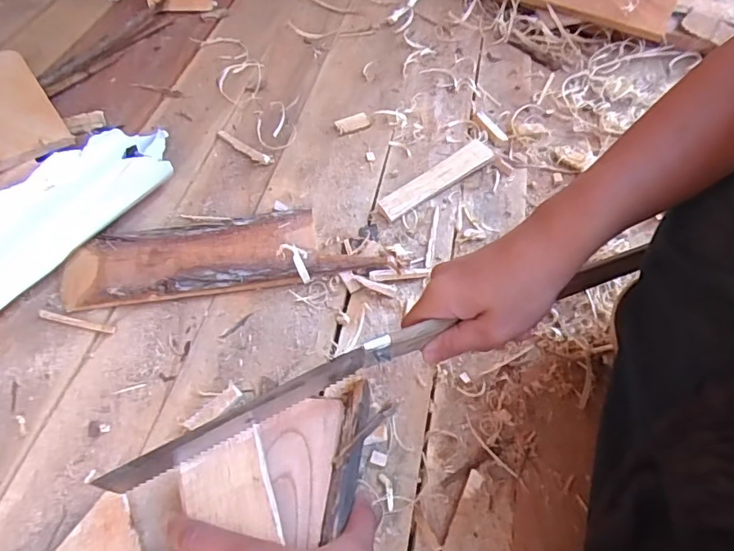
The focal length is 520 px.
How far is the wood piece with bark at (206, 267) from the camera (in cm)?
51.2
